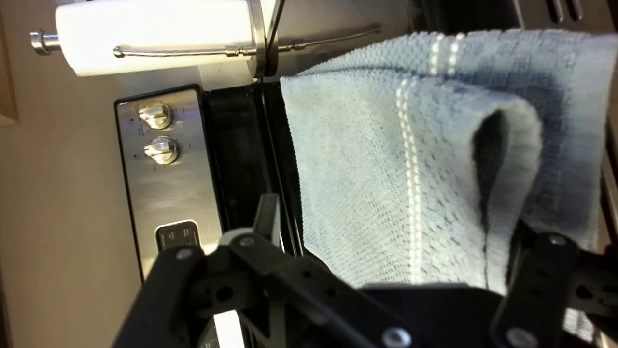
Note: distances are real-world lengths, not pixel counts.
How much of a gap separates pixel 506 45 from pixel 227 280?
0.14m

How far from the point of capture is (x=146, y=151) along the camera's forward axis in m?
0.64

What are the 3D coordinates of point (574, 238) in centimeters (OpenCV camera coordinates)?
(10.0, 2.4, 13.4)

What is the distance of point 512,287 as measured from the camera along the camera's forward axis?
0.281 ft

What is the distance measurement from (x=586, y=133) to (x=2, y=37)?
0.94 metres

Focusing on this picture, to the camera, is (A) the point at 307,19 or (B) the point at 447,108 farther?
(A) the point at 307,19

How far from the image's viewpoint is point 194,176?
64.3 cm

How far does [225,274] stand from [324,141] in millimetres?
229

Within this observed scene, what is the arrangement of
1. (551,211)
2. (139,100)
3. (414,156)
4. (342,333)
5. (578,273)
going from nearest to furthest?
(342,333) → (578,273) → (551,211) → (414,156) → (139,100)

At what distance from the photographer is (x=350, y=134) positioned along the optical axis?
264 millimetres

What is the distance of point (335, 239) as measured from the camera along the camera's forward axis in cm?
35.1

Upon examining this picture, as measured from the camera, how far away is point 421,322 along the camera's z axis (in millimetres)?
83

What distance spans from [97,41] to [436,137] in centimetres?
55.9

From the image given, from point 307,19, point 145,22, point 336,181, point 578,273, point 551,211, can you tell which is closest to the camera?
point 578,273

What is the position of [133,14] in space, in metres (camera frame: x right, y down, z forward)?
(-0.267, -0.241, 0.533)

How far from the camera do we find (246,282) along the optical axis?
0.369 ft

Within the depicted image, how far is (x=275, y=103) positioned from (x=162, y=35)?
221 millimetres

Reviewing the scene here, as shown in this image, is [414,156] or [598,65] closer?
[598,65]

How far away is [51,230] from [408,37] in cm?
76.1

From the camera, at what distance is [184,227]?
63.6cm

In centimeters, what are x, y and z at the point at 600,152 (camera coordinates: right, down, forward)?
(10.2, -0.8, 12.5)

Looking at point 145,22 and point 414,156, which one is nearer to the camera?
point 414,156

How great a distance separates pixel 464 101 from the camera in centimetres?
13.6
